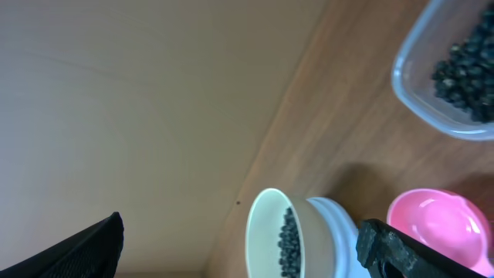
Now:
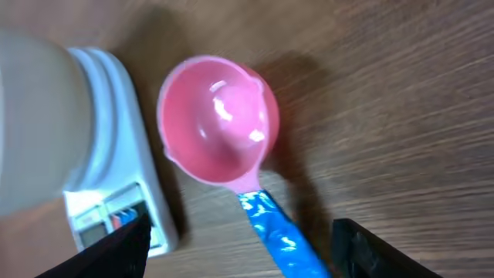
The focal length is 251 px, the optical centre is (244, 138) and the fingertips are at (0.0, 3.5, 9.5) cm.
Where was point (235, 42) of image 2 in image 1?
[422, 175]
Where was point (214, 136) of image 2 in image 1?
[433, 241]
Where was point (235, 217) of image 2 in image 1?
out of view
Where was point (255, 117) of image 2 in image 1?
[464, 222]
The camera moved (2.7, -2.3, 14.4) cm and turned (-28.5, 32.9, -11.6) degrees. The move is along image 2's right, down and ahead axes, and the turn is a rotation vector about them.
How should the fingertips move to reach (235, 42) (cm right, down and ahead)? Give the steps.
Same point in image 1: (422, 175)
Lens distortion: small, but the parallax is too slight for a reliable depth
Estimated depth ≈ 17.6 cm
Right of the camera = (x - centre x) · depth / focal length = (235 - 244) · 17.6 / 251 = -0.6 cm
Down from the camera = (y - centre y) · depth / focal length = (42 - 138) · 17.6 / 251 = -6.7 cm
Offset = (right, down, depth) - fingertips = (-0.6, -6.7, 17.6) - (0.0, 3.5, 9.5) = (-0.6, -10.2, 8.1) cm
Between the fingers? no
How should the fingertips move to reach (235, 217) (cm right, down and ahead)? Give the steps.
Same point in image 1: out of view, so can't triangulate
Estimated depth ≈ 17.8 cm
Right of the camera = (x - centre x) · depth / focal length = (235 - 244) · 17.8 / 251 = -0.6 cm
Down from the camera = (y - centre y) · depth / focal length = (217 - 138) · 17.8 / 251 = 5.6 cm
Offset = (right, down, depth) - fingertips = (-0.6, 5.6, 17.8) - (0.0, 3.5, 9.5) = (-0.6, 2.1, 8.3) cm
Between the fingers? no
